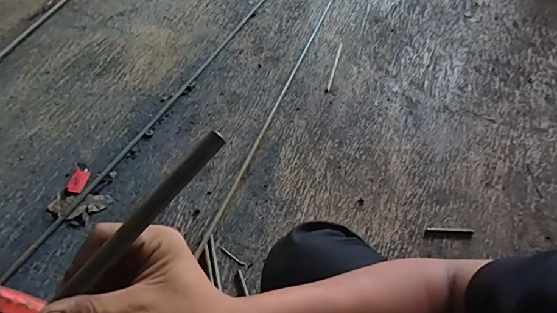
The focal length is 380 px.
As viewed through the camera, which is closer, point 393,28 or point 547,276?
point 547,276

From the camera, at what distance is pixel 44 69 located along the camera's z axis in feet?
4.017

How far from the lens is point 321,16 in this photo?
140.8cm

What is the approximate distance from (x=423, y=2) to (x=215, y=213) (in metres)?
1.165

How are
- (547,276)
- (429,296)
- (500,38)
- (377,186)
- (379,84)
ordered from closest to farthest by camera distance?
1. (547,276)
2. (429,296)
3. (377,186)
4. (379,84)
5. (500,38)

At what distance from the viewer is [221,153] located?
1.032 metres

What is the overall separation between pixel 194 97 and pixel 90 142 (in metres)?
0.315

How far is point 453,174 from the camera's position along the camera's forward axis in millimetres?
1001

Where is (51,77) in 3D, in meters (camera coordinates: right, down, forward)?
(-0.706, -0.246, 1.206)

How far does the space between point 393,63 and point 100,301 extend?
121.8 centimetres

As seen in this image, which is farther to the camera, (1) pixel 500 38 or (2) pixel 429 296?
(1) pixel 500 38

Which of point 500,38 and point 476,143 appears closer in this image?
point 476,143

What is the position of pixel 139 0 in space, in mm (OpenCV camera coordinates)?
(-522, -583, 1464)

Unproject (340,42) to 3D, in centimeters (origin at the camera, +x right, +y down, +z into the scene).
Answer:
(21.2, -38.7, 131.9)

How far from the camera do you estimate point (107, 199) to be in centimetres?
94.7

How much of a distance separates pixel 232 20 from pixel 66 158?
73.0cm

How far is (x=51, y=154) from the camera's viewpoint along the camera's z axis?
102.8cm

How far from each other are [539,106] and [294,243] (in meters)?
1.081

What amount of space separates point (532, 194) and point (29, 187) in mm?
1279

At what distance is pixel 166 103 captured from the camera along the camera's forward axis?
115.1cm

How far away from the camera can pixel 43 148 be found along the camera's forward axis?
3.421 feet

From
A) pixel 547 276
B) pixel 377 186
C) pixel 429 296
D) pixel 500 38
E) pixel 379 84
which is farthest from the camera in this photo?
pixel 500 38

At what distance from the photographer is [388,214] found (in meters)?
0.934
